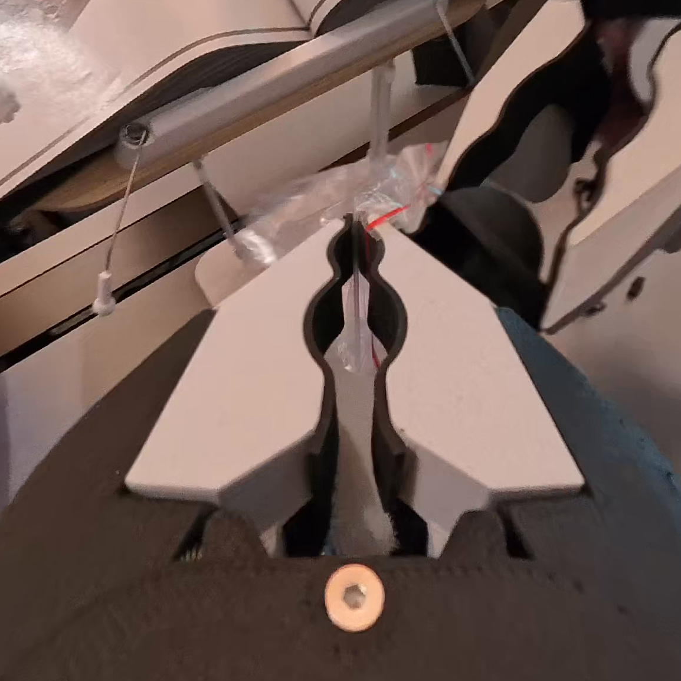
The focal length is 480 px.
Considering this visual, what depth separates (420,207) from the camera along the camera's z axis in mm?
142

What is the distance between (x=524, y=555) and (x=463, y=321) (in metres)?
0.042

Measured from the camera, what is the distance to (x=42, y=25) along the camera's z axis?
0.207 metres

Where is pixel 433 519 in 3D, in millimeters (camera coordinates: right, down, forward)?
(14, 26, 77)

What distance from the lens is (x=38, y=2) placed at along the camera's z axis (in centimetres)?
20.7

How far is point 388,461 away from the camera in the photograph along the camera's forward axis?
0.253ft

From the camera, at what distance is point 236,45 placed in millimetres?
211

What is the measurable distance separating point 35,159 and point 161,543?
0.220 meters

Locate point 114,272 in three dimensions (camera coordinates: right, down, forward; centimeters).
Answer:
(-21.8, -7.2, 46.6)

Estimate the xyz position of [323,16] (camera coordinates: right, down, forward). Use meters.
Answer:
(-0.009, -0.172, 0.227)

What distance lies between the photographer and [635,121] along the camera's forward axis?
0.548ft

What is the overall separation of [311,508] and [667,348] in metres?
0.227

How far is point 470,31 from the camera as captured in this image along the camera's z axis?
457mm

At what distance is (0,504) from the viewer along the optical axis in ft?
1.130

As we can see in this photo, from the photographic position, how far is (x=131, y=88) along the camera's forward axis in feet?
0.673
